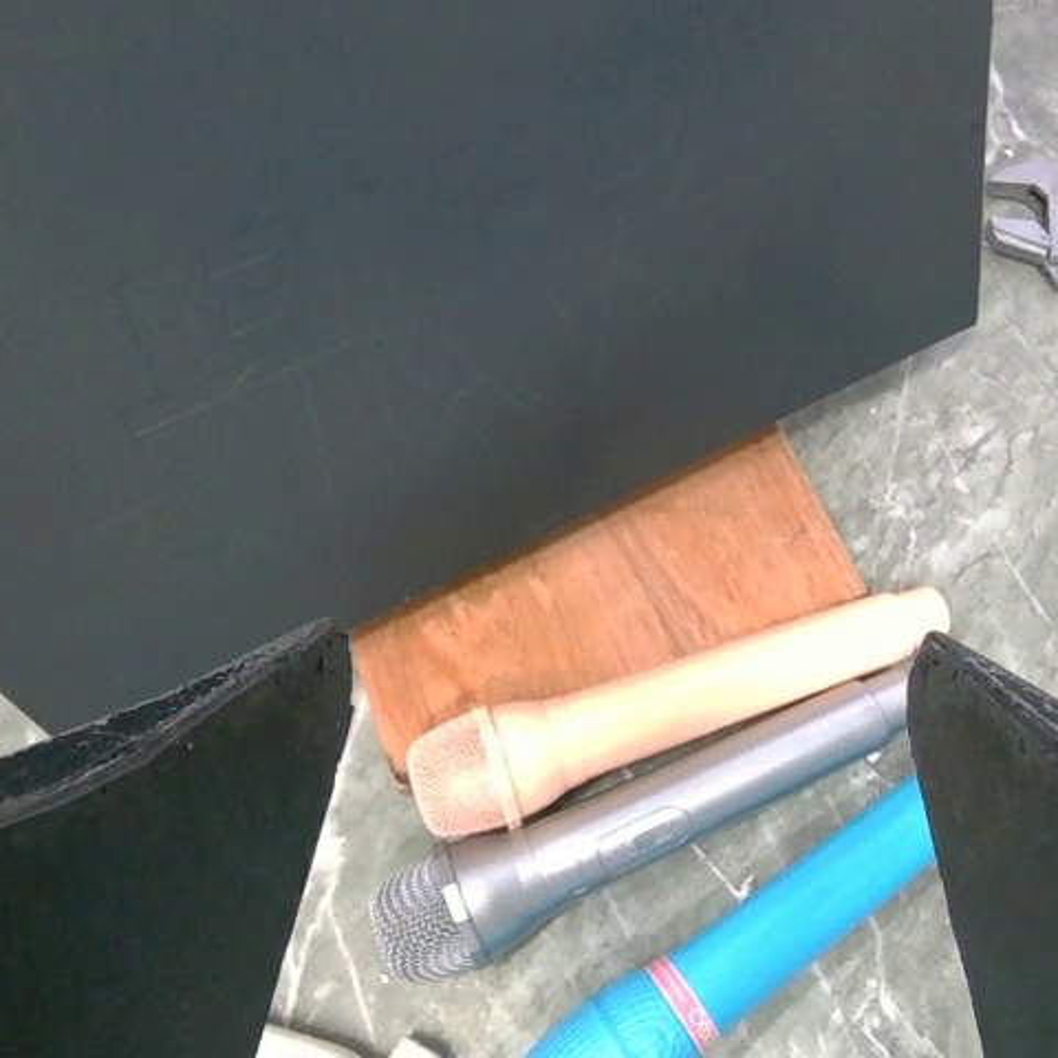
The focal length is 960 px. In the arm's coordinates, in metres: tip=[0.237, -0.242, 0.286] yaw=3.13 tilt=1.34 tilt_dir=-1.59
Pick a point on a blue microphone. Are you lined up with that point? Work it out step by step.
Blue microphone: pixel (660, 1015)
Going straight down, the gripper lands at: (626, 854)
Error right in the picture ≈ 0.014 m
Error up in the picture ≈ -0.056 m
Picture right, in the arm's axes = (cos(yaw), sin(yaw)) = (cos(3.13), sin(3.13)) = (-1.000, 0.012)
Picture up, in the arm's axes = (-sin(yaw), cos(yaw)) = (-0.012, -1.000)
Move = error right * picture right + error up * picture up = 0.014 * (-1.000, 0.012) + (-0.056) * (-0.012, -1.000) = (-0.013, 0.056) m
New position = tip + move = (0.237, -0.242) + (-0.013, 0.056) = (0.224, -0.186) m
Distance to move = sqrt((-0.013)^2 + 0.056^2) = 0.057 m
Lined up (within 0.02 m)? 0.057 >= 0.02, so no
